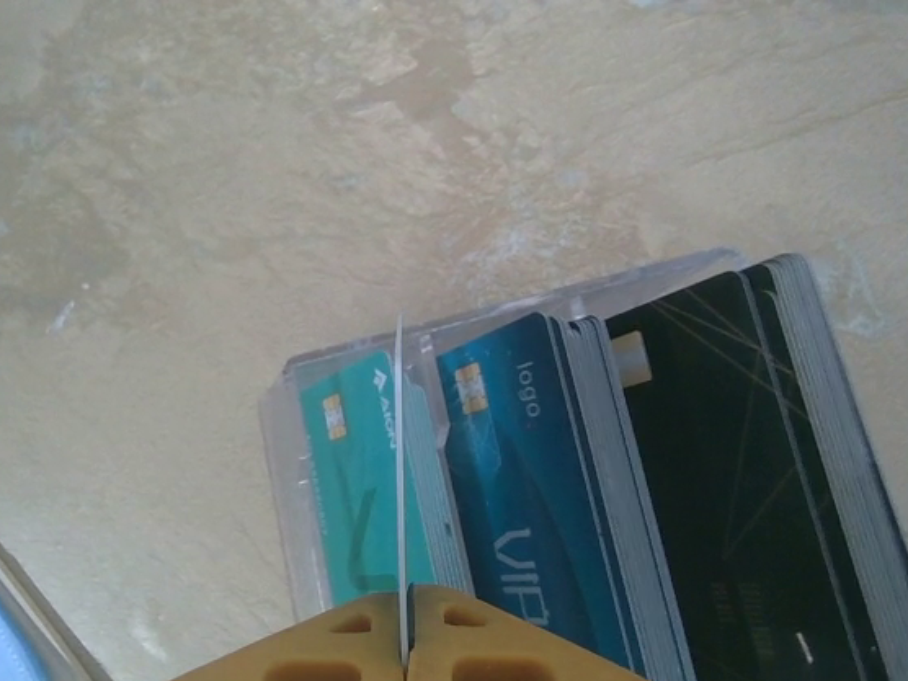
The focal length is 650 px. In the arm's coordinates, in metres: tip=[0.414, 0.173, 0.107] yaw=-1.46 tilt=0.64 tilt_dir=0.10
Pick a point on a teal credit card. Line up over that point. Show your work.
Teal credit card: at (347, 409)
Spot straight below the gripper: (410, 582)
Offset right in the image ≈ -0.015 m
Offset up in the image ≈ 0.038 m
Image right, in the arm's axes = (cos(yaw), sin(yaw)) = (cos(-1.46), sin(-1.46)) = (0.111, -0.994)
Image up, in the arm's axes = (-sin(yaw), cos(yaw)) = (0.994, 0.111)
Move = offset right × image right + offset up × image up = -0.015 × (0.111, -0.994) + 0.038 × (0.994, 0.111) = (0.036, 0.019) m
Goal = tip + move = (0.414, 0.173) + (0.036, 0.019) = (0.450, 0.192) m
Length of the move = √(0.036² + 0.019²) = 0.041 m
Already lined up (within 0.02 m)? 0.041 ≥ 0.02, so no
